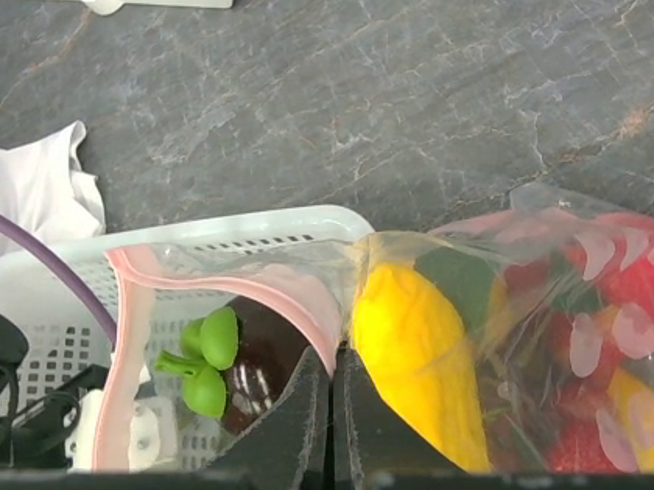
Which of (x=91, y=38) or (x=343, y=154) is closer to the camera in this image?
(x=343, y=154)

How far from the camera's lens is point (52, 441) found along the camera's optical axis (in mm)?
367

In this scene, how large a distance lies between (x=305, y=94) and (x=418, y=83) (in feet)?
0.323

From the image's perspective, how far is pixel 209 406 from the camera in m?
0.230

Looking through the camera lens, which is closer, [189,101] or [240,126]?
[240,126]

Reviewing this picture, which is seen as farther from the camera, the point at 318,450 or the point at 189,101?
the point at 189,101

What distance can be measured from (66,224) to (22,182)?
83 millimetres

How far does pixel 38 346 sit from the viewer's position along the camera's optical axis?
51.0cm

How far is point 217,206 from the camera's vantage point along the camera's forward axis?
533mm

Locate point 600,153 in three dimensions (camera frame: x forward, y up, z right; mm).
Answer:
(397, 60, 179)

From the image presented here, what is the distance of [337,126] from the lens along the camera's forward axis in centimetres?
49.5

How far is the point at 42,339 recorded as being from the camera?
51.3 cm

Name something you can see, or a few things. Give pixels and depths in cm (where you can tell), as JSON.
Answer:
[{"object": "green-capped mangosteen", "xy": [237, 366], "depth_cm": 22.9}, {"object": "pink zipper strip", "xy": [290, 293]}, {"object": "big yellow mango", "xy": [414, 360], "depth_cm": 21.2}]

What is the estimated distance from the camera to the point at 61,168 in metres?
0.605

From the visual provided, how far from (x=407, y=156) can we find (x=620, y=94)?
150 millimetres

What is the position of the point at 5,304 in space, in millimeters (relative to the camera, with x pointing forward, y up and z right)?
(491, -48, -259)

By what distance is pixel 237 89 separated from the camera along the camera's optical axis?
1.806 feet

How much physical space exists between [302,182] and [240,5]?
19.4 centimetres
